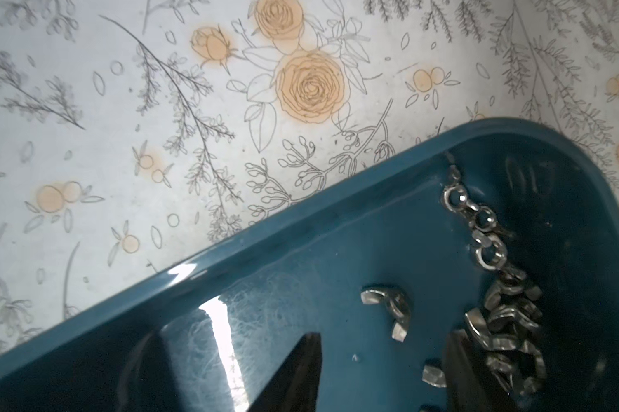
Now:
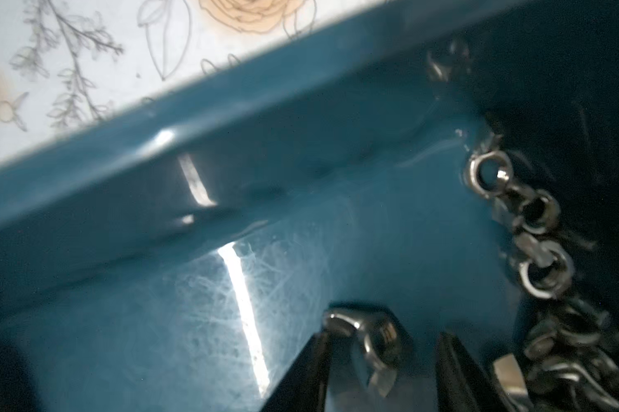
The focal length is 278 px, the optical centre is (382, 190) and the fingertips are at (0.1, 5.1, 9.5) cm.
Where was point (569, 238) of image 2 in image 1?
[502, 232]
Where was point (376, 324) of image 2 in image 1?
[393, 295]
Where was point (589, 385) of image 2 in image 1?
[521, 318]
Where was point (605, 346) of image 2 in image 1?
[529, 296]
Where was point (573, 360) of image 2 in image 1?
[512, 306]
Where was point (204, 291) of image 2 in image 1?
[285, 282]
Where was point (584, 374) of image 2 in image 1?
[519, 313]
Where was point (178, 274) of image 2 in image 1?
[269, 272]
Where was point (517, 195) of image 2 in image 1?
[471, 210]
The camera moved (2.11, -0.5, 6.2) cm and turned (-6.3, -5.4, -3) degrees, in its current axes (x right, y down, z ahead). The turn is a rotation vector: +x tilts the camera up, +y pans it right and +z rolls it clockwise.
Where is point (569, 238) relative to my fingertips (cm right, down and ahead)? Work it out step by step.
In image 1: (502, 232)
Lens distortion: small
With the camera's turn undone = (502, 232) rotated by (6.3, 5.4, 3) degrees = (531, 209)
Shift in x = 531 - 569 = -38 px
Pixels from centre = 531 - 382 = 149 px
Depth = (focal length · move right - pixels from centre · move ahead) / shift = (278 · 2.11 - 149 · 6.2) / (-38) = (586.58 - 923.8) / (-38) = -337.22 / (-38) = 8.9 cm
Right of the camera = (x - centre x) · depth / focal length = (569 - 382) · 8.9 / 278 = 6.0 cm
Down from the camera = (y - centre y) · depth / focal length = (238 - 190) · 8.9 / 278 = 1.5 cm
From the fingertips = (right, down, depth) - fingertips = (6.0, 1.5, 8.9) - (0.1, 5.1, 9.5) = (5.9, -3.6, -0.6) cm
Between the fingers? no
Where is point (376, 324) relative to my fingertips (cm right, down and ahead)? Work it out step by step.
In image 1: (393, 295)
Lens distortion: small
With the camera's turn undone = (393, 295) rotated by (6.3, 5.4, 3) degrees = (414, 263)
Shift in y = 263 - 324 = -61 px
Pixels from centre = 263 - 190 = 73 px
Depth = (focal length · move down - pixels from centre · move ahead) / shift = (278 · (-0.5) - 73 · 6.2) / (-61) = (-139 - 452.6) / (-61) = -591.6 / (-61) = 9.7 cm
Right of the camera ≈ -0.2 cm
Down from the camera ≈ 4.4 cm
From the fingertips = (right, down, depth) - fingertips = (-0.2, 4.4, 9.7) - (0.1, 5.1, 9.5) = (-0.3, -0.7, 0.2) cm
Between the fingers? yes
